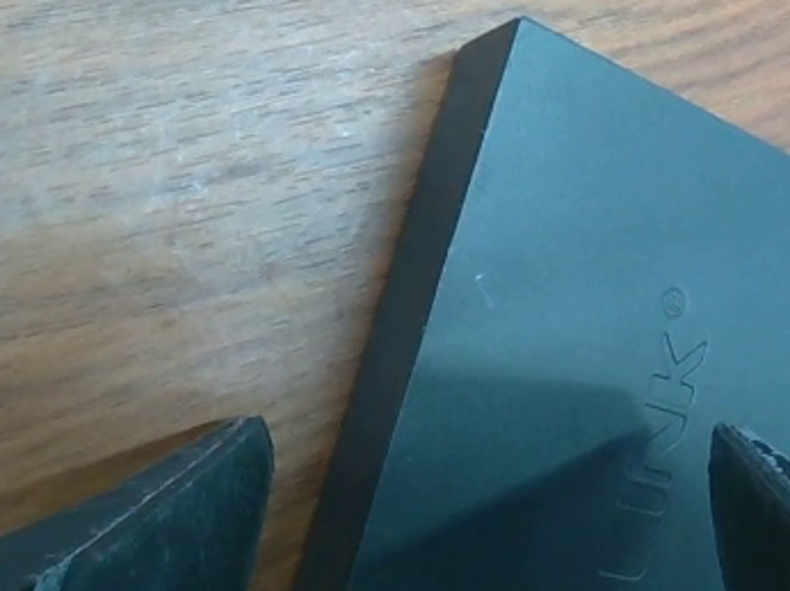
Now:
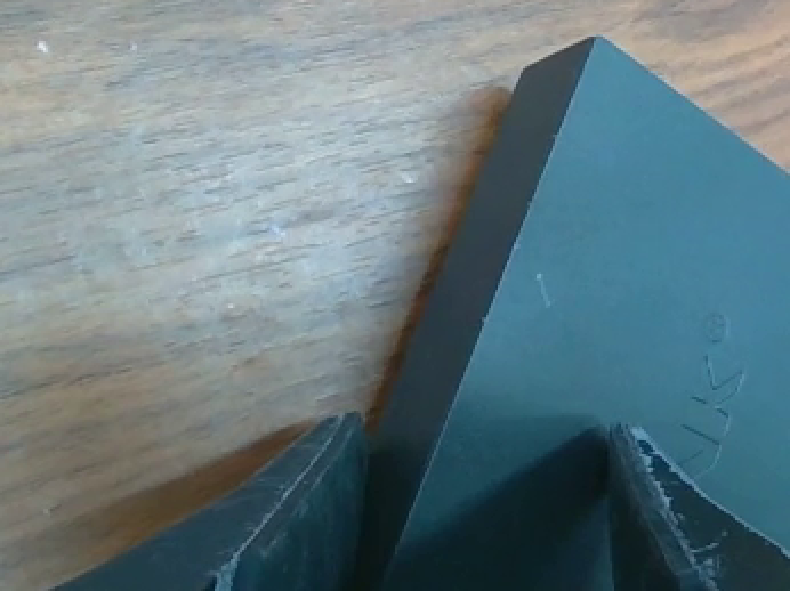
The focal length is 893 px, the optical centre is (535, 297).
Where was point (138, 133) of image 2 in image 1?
[43, 81]
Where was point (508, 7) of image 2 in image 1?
out of view
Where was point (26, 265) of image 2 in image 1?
out of view
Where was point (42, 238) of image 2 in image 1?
out of view
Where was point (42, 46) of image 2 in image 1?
out of view
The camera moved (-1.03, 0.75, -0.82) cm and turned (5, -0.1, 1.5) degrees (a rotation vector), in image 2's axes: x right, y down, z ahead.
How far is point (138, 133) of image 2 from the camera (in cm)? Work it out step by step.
In image 1: (43, 81)
Lens distortion: small
Corrected for the turn = (43, 81) rotated by (-5, 0.1, -1.5) degrees = (49, 175)
Disparity in x = 49 − 138 = -89 px
Pixels from centre = 49 − 535 = -486 px
Depth = (focal length × move right − pixels from centre × move ahead) ÷ disparity = (893 × (-1.03) − (-486) × (-0.82)) ÷ (-89) = (-919.79 − 398.52) ÷ (-89) = -1318.31 ÷ (-89) = 14.8 cm
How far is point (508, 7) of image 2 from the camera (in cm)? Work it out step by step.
In image 1: out of view, so can't triangulate
Depth ≈ 17.9 cm
